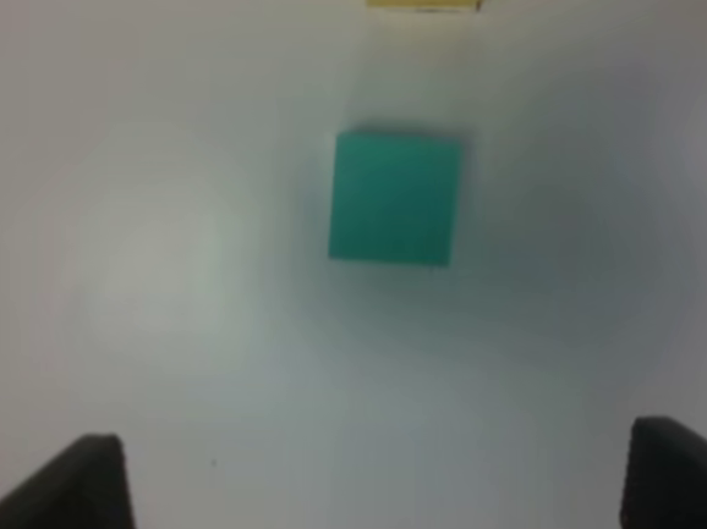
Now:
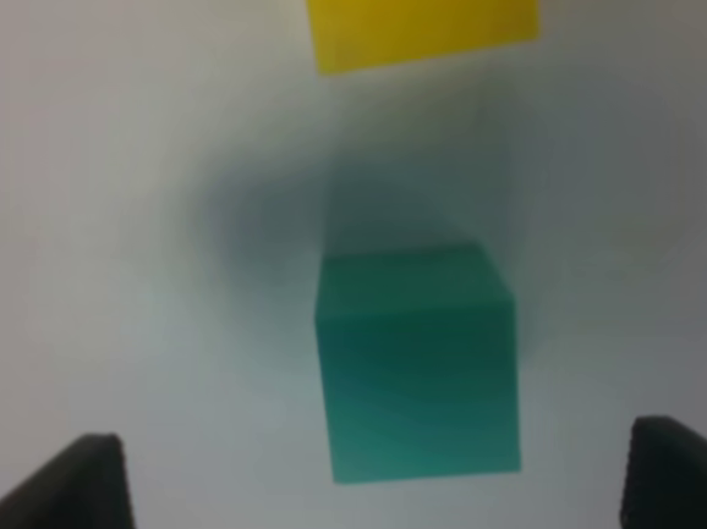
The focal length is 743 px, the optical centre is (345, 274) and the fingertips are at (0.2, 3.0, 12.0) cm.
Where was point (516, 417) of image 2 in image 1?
[447, 230]
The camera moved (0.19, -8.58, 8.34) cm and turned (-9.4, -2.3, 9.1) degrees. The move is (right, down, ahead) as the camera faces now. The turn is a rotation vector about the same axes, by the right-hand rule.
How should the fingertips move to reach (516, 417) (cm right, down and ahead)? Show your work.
In image 1: (447, 230)
Lens distortion: small
Corrected for the turn = (447, 230) rotated by (9.4, 2.3, -9.1) degrees = (462, 86)
Disparity in y = 86 − 417 = -331 px
Pixels from centre = 86 − 274 = -188 px
Depth = (focal length × move down − pixels from centre × move ahead) / disparity = (743 × (-8.58) − (-188) × 8.34) / (-331) = (-6374.94 − (-1567.92)) / (-331) = -4807.02 / (-331) = 14.5 cm
Right of the camera = (x − centre x) × depth / focal length = (516 − 345) × 14.5 / 743 = 3.3 cm
Down from the camera = (y − centre y) × depth / focal length = (417 − 274) × 14.5 / 743 = 2.8 cm
From the fingertips = (right, down, depth) − fingertips = (3.3, 2.8, 14.5) − (0.2, 3.0, 12.0) = (3.1, -0.2, 2.5) cm
If I closed now, would that point be between the fingertips? no
